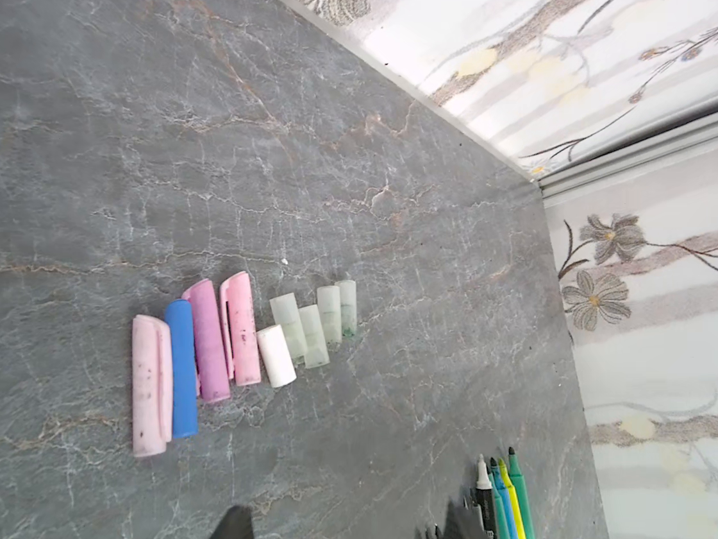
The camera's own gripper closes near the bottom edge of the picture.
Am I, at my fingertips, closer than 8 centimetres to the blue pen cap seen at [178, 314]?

no

